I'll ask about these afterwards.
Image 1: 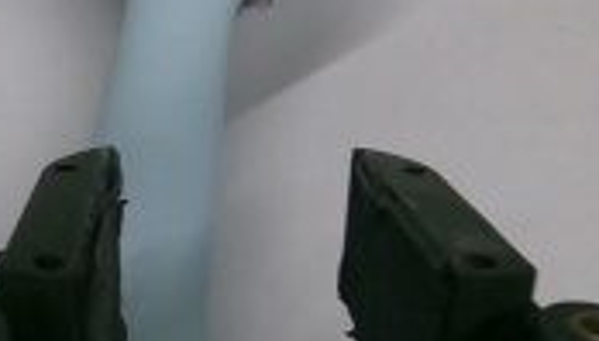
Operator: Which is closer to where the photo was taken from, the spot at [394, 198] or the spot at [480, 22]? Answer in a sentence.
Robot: Between the spot at [394, 198] and the spot at [480, 22], the one that comes first in depth is the spot at [394, 198].
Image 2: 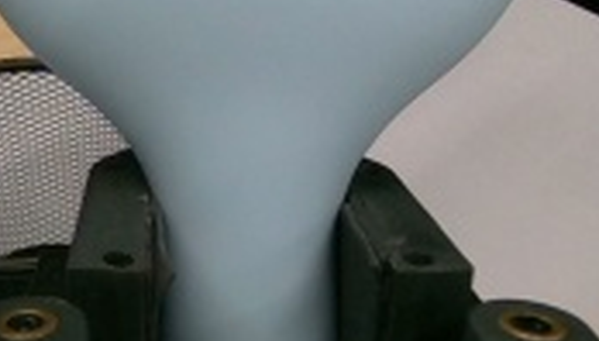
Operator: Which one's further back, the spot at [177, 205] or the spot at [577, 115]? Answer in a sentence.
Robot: Ranking the spot at [177, 205] and the spot at [577, 115] by depth, the farther comes out as the spot at [577, 115].
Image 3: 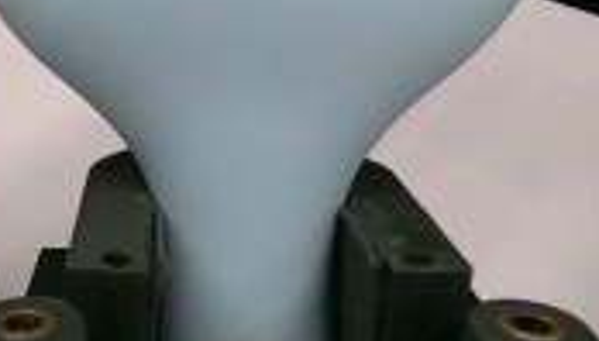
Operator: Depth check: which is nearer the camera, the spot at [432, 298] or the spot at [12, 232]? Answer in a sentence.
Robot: In the comparison between the spot at [432, 298] and the spot at [12, 232], the closer to the camera is the spot at [432, 298].
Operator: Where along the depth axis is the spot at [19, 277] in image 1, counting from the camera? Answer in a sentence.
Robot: The image puts the spot at [19, 277] in image 1 at a depth of 7.2 cm.
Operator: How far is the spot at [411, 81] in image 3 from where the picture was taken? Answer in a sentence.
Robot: The spot at [411, 81] in image 3 appears at a camera distance of 9.6 cm.
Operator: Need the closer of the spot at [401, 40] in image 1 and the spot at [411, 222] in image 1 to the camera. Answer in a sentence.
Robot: In the comparison between the spot at [401, 40] in image 1 and the spot at [411, 222] in image 1, the closer to the camera is the spot at [411, 222] in image 1.
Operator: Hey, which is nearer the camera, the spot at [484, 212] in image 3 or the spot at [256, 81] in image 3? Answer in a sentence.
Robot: Of the spot at [256, 81] in image 3 and the spot at [484, 212] in image 3, the one nearer the lens is the spot at [256, 81] in image 3.
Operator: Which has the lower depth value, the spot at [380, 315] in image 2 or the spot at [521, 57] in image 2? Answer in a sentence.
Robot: For the spot at [380, 315] in image 2 versus the spot at [521, 57] in image 2, closer to the camera is the spot at [380, 315] in image 2.
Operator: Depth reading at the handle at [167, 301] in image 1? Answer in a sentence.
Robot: The camera depth at the handle at [167, 301] in image 1 is 11.0 cm.
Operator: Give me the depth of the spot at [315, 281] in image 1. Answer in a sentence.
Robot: The depth of the spot at [315, 281] in image 1 is 15.2 cm.
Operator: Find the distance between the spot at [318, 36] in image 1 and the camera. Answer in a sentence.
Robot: The range from the camera to the spot at [318, 36] in image 1 is 17.7 cm.
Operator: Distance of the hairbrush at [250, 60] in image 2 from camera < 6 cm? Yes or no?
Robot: No.
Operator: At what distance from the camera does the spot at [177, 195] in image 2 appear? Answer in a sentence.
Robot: The estimated depth of the spot at [177, 195] in image 2 from the camera is 9.4 cm.
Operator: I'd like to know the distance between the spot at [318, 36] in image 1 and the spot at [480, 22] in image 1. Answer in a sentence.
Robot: Measured in 3D, the distance from the spot at [318, 36] in image 1 to the spot at [480, 22] in image 1 is 3.9 cm.
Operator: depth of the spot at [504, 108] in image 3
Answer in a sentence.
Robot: The distance from the camera to the spot at [504, 108] in image 3 comes out to 39.2 cm.
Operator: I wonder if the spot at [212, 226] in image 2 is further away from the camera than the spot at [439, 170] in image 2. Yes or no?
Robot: No.
